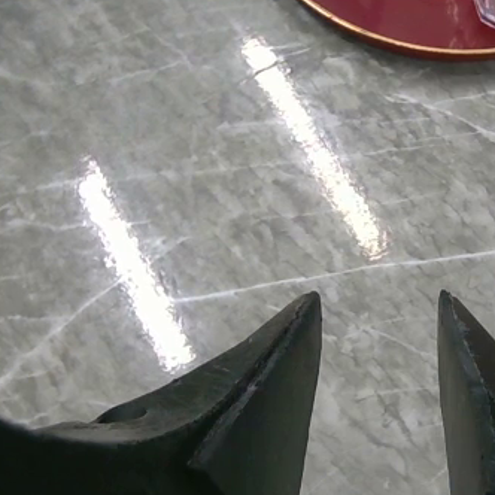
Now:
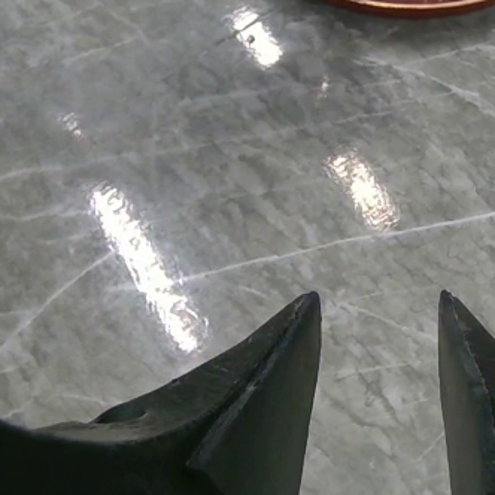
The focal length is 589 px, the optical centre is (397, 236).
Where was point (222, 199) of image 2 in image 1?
[255, 220]
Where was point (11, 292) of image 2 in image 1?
[44, 299]
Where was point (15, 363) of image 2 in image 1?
[44, 367]
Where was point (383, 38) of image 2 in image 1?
[415, 77]
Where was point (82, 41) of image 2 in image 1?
[129, 62]
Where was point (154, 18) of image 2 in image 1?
[198, 45]
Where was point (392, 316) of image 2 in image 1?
[412, 342]
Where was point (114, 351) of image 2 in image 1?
[141, 361]
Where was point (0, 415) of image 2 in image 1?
[23, 417]
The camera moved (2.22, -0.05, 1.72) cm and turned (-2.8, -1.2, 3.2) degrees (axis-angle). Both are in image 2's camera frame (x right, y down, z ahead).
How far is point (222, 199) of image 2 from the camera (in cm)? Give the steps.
In image 1: (255, 220)
Lens distortion: small
With the camera's turn undone = (255, 220) rotated by (2.8, 1.2, -3.2) degrees = (266, 199)
Disparity in x = 266 - 222 = 44 px
Pixels from centre = 266 - 397 = -131 px
Depth = (focal length × move right - pixels from centre × move ahead) / disparity = (589 × 2.22 - (-131) × 1.72) / 44 = (1307.58 - (-225.32)) / 44 = 1532.9 / 44 = 34.8 cm
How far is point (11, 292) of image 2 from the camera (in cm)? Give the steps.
In image 1: (44, 299)
Lens distortion: too large to triangulate
Depth ≈ 33.5 cm
